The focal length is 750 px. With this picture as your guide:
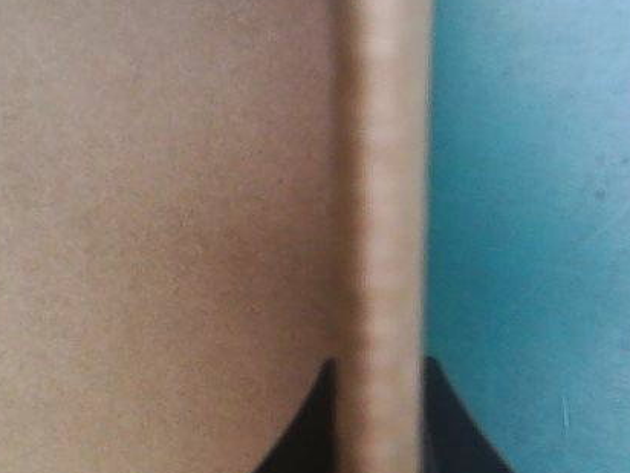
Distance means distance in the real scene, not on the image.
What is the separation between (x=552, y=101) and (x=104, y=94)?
0.11 meters

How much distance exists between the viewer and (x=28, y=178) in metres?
0.19

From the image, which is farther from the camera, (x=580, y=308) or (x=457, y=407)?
(x=580, y=308)

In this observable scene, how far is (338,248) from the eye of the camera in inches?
6.86

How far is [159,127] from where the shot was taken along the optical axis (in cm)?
18.2

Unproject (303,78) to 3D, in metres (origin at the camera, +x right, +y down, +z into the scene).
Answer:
(-0.003, -0.035, 0.169)

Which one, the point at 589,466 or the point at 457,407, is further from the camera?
the point at 589,466

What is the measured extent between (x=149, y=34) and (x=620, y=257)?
0.12 m

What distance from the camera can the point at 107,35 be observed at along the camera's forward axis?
0.592ft

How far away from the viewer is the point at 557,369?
187 millimetres

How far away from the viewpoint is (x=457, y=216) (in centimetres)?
18.5

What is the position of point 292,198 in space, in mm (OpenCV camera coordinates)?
(-5, -9, 176)

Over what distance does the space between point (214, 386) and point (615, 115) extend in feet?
0.39

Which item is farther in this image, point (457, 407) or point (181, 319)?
point (181, 319)

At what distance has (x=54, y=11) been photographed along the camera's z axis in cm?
18.2

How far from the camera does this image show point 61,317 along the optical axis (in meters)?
0.20

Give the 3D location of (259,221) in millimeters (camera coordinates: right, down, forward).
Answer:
(-13, -4, 180)

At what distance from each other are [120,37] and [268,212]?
53mm

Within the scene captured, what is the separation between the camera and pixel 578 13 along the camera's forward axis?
6.62 inches

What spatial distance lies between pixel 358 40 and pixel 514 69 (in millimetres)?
39
